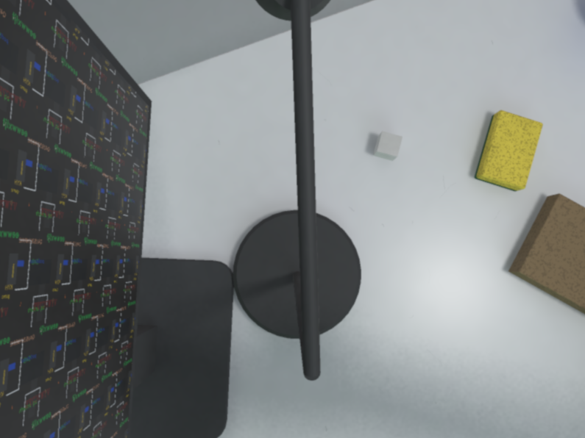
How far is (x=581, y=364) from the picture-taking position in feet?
2.02

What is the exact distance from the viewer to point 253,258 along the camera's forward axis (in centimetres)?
60.2

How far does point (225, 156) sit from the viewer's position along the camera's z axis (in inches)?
24.81

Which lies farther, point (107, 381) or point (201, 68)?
point (201, 68)

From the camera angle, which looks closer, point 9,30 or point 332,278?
point 9,30

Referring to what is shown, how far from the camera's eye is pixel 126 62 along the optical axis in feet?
5.15

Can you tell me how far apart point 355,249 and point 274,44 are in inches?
11.33

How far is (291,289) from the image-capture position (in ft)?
1.97

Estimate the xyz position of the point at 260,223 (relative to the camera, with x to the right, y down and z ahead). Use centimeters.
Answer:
(-4.0, 0.5, 61.0)

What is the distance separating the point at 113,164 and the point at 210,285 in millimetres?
248

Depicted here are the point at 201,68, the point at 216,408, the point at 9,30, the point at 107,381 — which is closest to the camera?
the point at 9,30

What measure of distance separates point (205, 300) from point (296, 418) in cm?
18.5

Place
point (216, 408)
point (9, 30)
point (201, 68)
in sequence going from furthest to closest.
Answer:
point (201, 68) > point (216, 408) > point (9, 30)

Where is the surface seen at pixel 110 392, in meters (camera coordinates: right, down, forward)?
(-0.154, 0.147, 0.414)

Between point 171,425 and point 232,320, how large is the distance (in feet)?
0.47

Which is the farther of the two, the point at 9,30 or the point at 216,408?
the point at 216,408

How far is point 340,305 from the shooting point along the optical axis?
600 mm

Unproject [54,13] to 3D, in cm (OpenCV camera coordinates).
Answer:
(-14.1, -12.2, 29.0)

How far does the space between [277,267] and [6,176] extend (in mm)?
386

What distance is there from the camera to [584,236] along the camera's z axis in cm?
60.1

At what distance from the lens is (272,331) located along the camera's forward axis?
1.961ft

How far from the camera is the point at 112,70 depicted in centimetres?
38.6

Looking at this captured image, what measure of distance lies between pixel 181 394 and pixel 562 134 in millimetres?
587
